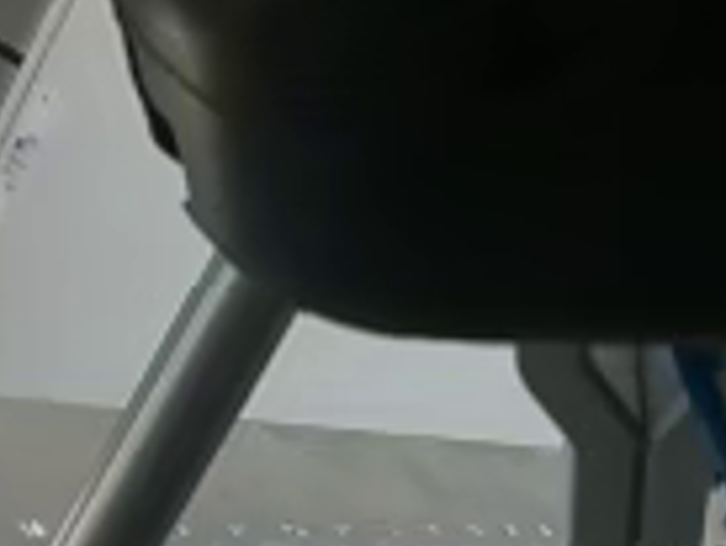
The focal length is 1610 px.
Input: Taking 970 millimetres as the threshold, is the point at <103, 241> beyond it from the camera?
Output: yes
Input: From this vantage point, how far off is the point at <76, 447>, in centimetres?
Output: 36.7 centimetres
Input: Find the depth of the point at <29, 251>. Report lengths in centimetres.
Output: 162.4 centimetres
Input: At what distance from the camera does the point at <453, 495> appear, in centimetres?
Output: 46.9 centimetres
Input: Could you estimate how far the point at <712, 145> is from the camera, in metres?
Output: 0.078 metres
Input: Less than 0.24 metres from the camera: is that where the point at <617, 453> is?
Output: yes
